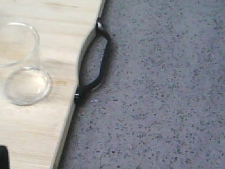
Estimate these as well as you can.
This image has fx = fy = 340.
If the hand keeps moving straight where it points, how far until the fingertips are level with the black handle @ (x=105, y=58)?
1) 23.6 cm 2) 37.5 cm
1
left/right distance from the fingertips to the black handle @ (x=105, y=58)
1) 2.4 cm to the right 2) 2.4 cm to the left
2
